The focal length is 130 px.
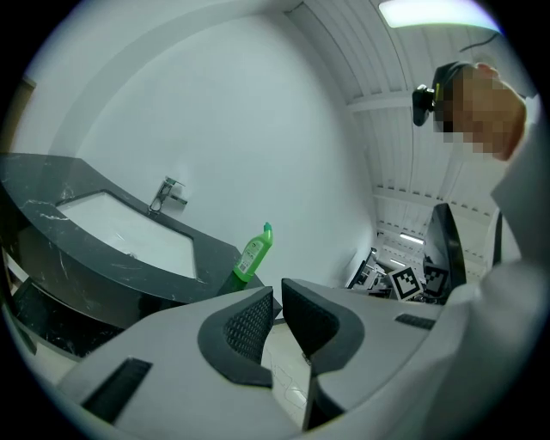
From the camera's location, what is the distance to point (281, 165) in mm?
838

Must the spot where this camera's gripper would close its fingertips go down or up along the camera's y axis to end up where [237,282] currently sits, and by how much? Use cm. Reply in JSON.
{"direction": "down", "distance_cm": 16.7}

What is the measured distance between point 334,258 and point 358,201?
3.123 ft

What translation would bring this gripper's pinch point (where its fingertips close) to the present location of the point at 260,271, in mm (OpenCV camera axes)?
(-131, 377, 885)

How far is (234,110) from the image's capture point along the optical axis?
55.9 cm

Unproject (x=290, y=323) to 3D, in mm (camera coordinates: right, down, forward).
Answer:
(12, 88, 91)

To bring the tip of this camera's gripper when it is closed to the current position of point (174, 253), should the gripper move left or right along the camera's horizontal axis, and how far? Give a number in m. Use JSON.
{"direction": "left", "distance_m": 0.330}

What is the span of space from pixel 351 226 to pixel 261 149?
181.6cm

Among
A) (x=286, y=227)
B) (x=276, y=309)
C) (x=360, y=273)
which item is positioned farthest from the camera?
(x=360, y=273)

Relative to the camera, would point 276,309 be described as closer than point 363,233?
Yes

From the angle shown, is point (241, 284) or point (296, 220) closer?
point (241, 284)

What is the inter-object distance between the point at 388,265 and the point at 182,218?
20.851ft

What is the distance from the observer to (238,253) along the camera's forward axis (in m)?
0.70

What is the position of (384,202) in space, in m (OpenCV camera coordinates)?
(2.426, -0.361, 2.408)

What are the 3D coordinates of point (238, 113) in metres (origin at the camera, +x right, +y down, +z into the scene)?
(-0.205, -0.570, 0.580)

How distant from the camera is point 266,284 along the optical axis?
1.08 metres

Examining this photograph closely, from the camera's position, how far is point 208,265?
39.6 centimetres

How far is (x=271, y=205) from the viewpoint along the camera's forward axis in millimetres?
881

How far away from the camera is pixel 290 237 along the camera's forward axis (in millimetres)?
1089

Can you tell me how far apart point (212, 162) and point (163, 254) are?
1.598 feet

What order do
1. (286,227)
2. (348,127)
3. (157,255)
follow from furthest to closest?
(348,127)
(286,227)
(157,255)

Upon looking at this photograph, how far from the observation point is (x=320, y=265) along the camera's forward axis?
159.6 centimetres

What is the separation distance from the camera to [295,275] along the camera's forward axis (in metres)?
1.30

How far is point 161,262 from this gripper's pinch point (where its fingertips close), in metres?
0.35

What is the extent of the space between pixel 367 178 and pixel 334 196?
3.587ft

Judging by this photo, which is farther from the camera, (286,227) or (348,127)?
(348,127)

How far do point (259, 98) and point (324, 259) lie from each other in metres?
1.77
